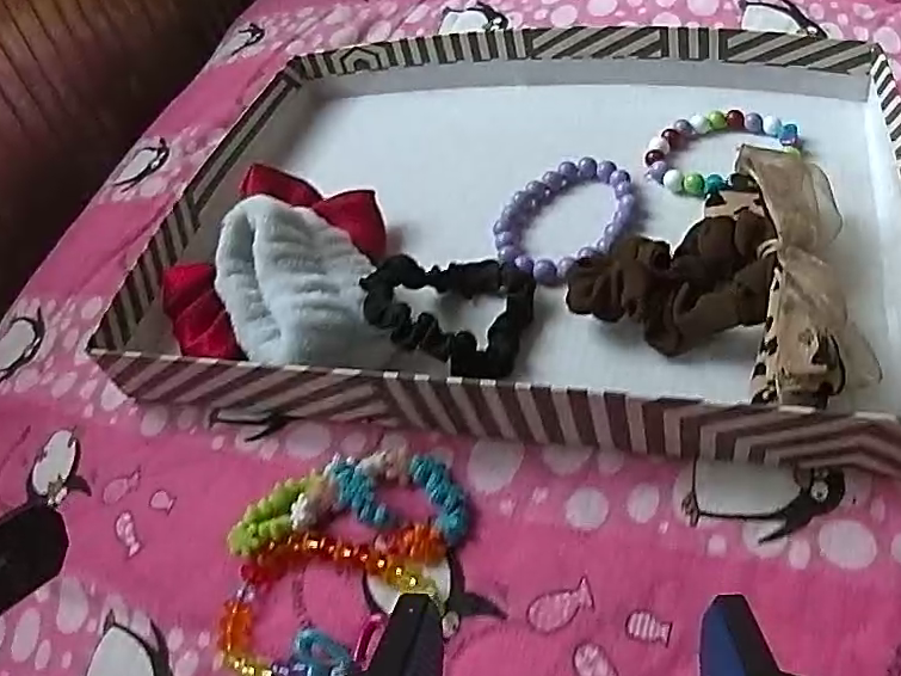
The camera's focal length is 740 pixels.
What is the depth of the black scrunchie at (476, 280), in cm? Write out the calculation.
Real span ≈ 6.2 cm
Edge pixels: (362, 311), (530, 322)
Span in the image = √((530 - 362)² + (322 - 311)²) = 168 px
Depth = focal length · real span / span in the image = 740 · 6.2 / 168 = 27.3 cm
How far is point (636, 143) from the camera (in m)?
0.330
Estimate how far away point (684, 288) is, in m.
0.252
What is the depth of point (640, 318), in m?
0.251
